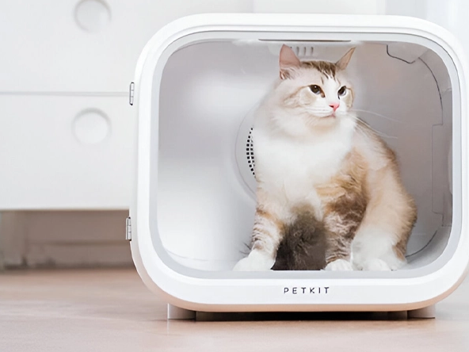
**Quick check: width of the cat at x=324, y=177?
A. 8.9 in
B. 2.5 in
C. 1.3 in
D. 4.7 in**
A. 8.9 in

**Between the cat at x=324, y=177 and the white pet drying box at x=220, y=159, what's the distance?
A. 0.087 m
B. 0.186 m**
B. 0.186 m

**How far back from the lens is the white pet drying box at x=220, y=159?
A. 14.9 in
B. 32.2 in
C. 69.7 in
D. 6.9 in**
C. 69.7 in

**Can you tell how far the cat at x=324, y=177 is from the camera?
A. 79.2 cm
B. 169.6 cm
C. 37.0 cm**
B. 169.6 cm

